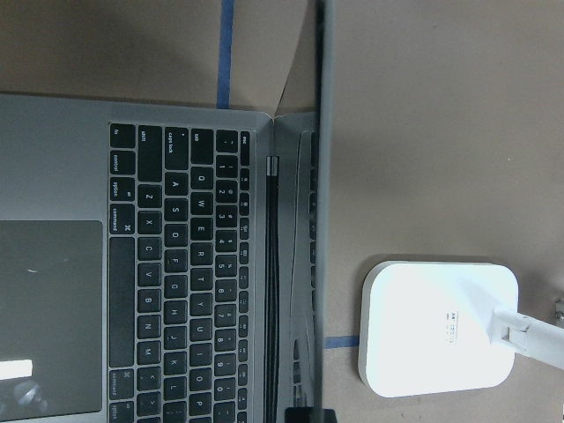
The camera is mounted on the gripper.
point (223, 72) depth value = 13 inches
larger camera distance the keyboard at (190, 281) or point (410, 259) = point (410, 259)
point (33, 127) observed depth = 11 inches
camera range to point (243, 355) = 13 inches
